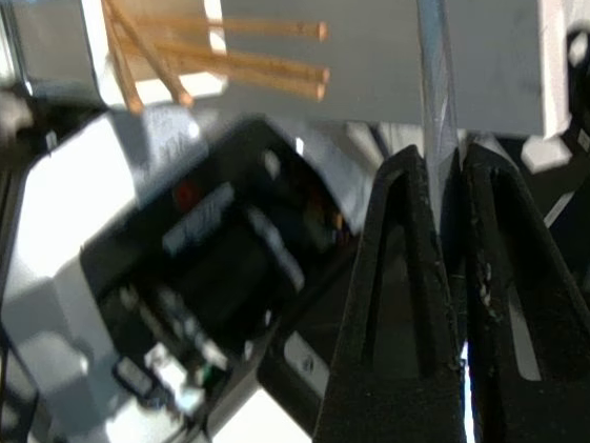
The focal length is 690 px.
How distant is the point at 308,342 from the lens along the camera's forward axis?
516 millimetres

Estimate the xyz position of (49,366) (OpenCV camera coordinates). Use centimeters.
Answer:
(-24.3, 14.5, 72.6)

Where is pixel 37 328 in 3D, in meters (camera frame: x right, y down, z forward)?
(-0.250, 0.105, 0.713)

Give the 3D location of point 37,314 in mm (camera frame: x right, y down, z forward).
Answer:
(-249, 90, 710)

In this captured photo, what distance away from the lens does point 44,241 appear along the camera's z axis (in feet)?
2.304

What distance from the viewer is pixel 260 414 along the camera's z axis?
1.625 ft

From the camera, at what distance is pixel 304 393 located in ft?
1.681

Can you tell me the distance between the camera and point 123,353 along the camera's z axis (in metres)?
0.771

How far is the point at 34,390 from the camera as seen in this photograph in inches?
29.06

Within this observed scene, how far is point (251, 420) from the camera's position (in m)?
0.492

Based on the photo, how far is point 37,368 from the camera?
722 millimetres

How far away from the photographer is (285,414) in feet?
1.645

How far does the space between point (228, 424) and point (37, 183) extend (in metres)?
0.337

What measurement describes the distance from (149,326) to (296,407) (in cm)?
32.4
